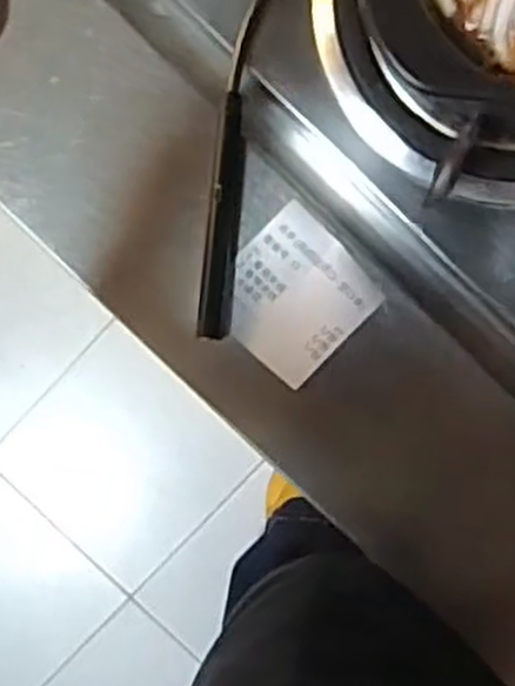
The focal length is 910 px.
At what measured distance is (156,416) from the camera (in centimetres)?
130.0

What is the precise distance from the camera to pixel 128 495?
1.329 meters

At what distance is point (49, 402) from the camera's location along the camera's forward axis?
132.5 centimetres

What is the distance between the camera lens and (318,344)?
51.1 cm

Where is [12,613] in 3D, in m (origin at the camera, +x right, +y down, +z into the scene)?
(-0.372, 0.411, 1.362)

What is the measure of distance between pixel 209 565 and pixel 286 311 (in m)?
0.826

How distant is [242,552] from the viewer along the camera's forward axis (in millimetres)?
1245

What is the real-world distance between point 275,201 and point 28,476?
93.5 cm

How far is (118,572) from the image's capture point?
1336 millimetres

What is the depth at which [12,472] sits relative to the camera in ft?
4.409

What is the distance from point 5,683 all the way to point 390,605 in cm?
89.5

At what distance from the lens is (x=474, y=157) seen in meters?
0.513

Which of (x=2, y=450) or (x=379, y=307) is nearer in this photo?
(x=379, y=307)

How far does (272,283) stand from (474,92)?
17.1cm

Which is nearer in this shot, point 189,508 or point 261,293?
point 261,293

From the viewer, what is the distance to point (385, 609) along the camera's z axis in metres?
0.663

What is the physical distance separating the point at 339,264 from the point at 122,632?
0.965 m

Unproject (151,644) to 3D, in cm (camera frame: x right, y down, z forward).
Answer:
(-15.5, 43.9, 130.6)

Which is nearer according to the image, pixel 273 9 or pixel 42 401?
pixel 273 9

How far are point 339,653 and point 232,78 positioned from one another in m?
0.358

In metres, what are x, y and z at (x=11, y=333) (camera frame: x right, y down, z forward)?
(-0.355, -0.014, 1.313)
